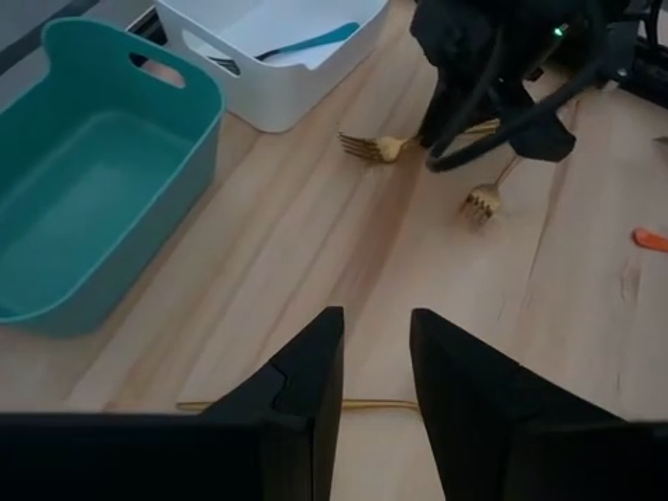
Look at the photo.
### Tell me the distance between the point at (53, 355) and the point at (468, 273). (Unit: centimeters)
30.0 centimeters

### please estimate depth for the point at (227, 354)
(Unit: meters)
0.305 meters

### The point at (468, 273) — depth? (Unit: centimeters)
36.0 centimeters

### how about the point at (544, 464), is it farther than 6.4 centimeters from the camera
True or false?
false

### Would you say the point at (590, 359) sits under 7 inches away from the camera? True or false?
false

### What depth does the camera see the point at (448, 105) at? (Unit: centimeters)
37.1 centimeters

